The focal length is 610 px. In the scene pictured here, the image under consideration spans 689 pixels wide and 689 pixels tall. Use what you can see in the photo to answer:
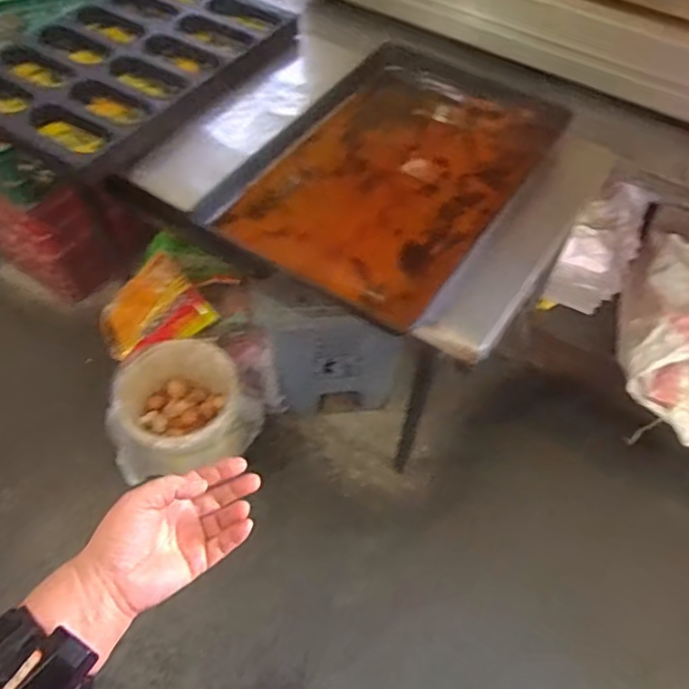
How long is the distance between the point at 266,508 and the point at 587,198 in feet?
3.164

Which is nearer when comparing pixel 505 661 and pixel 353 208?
pixel 353 208

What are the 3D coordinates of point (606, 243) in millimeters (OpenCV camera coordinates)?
(696, -269, 1634)

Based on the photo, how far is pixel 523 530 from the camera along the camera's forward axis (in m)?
1.566

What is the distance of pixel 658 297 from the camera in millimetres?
1490

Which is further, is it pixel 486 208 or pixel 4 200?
pixel 4 200

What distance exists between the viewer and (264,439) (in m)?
1.497

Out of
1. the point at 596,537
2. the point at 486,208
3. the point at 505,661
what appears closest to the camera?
the point at 486,208

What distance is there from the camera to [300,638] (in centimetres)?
135.8

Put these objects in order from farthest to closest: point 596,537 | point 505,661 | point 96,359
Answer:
point 96,359, point 596,537, point 505,661

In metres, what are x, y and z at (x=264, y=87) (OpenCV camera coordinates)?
(-0.166, -0.532, 1.272)

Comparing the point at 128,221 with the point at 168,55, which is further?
the point at 128,221

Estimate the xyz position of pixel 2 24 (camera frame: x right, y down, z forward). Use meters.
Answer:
(-0.841, -0.788, 1.510)

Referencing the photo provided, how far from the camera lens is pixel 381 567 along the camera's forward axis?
1.473 meters

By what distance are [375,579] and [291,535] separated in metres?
0.226

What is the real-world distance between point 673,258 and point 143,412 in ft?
4.341

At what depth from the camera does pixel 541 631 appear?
1436 millimetres

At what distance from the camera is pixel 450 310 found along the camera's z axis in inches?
36.96

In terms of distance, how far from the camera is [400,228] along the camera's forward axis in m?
1.002

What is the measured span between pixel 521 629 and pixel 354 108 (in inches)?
48.03

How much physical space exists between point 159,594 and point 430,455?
1177mm

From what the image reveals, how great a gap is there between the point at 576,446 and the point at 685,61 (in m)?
0.939

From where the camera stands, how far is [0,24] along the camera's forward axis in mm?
1514
